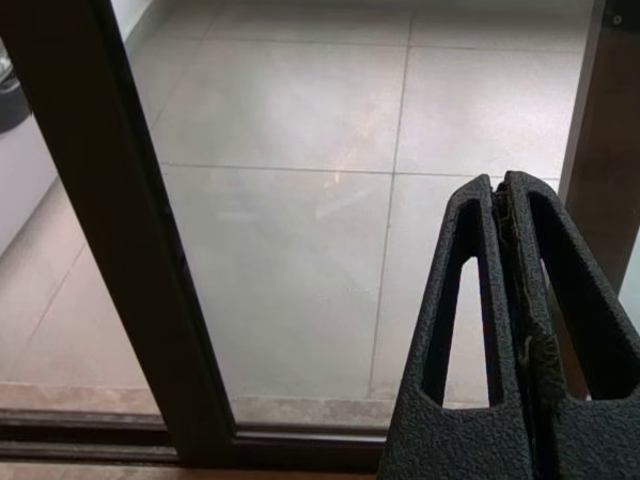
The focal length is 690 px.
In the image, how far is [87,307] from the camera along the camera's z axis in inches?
54.57

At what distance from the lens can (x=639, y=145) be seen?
1.845ft

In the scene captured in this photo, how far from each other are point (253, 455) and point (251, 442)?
32 millimetres

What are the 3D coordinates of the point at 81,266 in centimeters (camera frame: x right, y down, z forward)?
(-45.1, 4.9, 143.1)

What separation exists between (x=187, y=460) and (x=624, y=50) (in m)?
0.817

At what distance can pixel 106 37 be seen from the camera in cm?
53.8

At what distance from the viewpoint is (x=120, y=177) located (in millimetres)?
645

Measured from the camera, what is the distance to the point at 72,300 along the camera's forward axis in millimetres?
1398

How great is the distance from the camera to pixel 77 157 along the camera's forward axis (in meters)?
0.633

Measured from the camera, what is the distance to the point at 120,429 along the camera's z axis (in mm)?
1069

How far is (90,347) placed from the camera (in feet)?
4.358

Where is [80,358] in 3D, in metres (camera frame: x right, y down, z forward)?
(-0.418, 0.209, 1.327)

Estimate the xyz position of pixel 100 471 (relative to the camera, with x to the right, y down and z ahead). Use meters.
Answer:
(-0.302, 0.325, 1.047)

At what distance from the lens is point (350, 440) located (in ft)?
3.171
